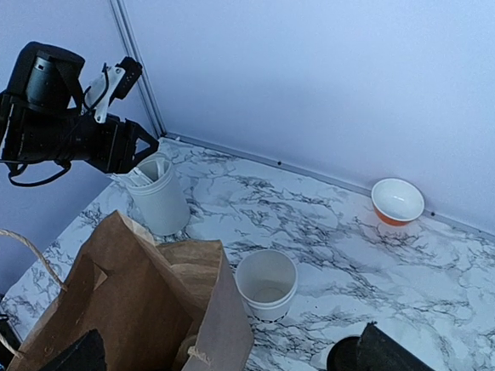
| fingertips nearer the bag located at (149, 297) or the white paper cup located at (266, 274) | bag |
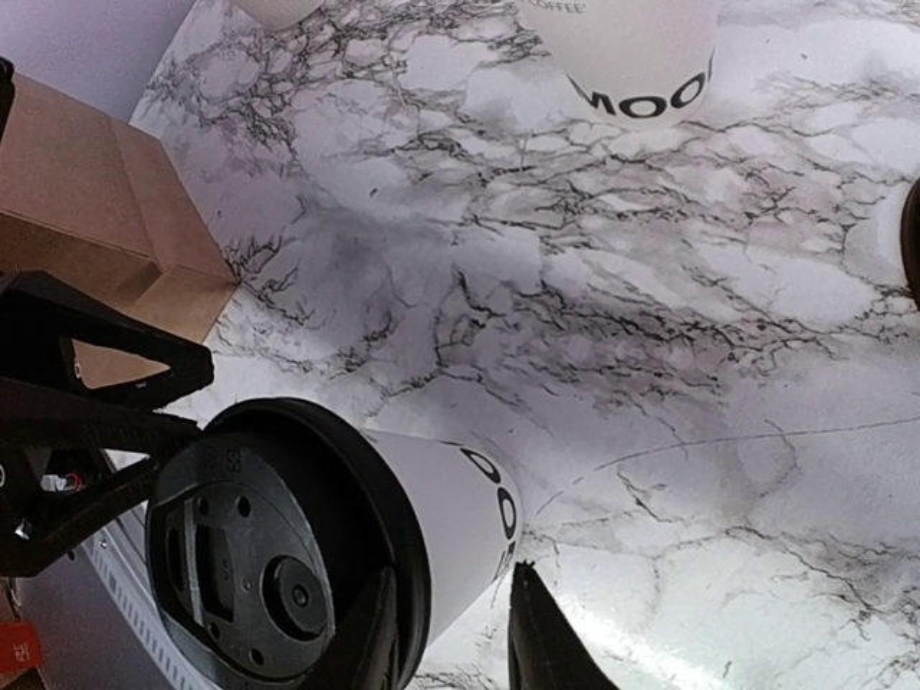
| fingertips nearer the marble located at (666, 319) or the cup located at (634, 56) | marble |
